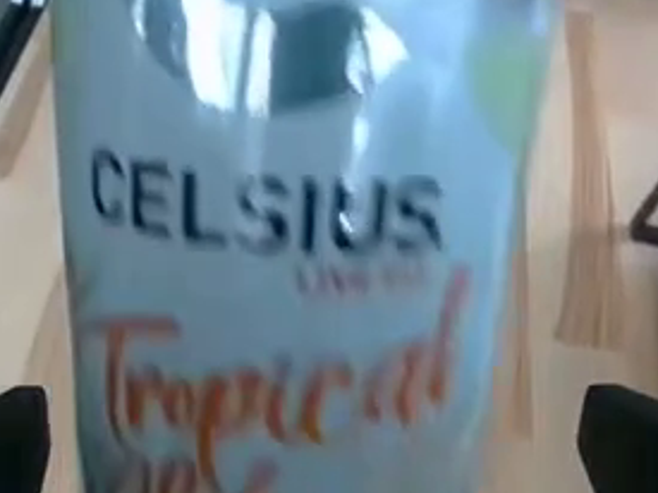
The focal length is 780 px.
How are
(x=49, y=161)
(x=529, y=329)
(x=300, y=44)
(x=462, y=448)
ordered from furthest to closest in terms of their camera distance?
(x=49, y=161) > (x=529, y=329) > (x=462, y=448) > (x=300, y=44)

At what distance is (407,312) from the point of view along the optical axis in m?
0.080

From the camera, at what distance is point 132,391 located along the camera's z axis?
3.27 inches

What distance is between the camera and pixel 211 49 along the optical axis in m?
0.070

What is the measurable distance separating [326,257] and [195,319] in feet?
0.049

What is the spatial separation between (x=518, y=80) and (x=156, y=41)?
0.112 feet

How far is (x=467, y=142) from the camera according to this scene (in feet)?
0.249

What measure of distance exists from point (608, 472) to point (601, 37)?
426mm

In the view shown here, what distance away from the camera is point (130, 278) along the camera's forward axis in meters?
0.080

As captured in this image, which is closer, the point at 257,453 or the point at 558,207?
the point at 257,453

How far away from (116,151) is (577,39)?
1.471ft

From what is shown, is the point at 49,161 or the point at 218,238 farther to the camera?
the point at 49,161

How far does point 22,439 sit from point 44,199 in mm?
294

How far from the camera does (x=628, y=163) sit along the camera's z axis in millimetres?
419

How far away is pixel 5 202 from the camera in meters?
0.360

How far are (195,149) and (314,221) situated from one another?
1.3cm

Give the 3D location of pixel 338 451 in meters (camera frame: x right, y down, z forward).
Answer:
(0.001, 0.022, 0.083)

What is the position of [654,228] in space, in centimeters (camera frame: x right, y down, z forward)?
(15.6, -0.8, 39.1)

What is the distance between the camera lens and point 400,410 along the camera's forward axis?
0.083m

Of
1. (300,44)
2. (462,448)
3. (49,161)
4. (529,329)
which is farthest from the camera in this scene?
(49,161)

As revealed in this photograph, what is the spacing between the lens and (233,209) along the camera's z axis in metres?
0.074

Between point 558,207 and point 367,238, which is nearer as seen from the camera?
point 367,238

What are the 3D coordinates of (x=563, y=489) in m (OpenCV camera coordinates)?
(0.091, 0.095, 0.308)
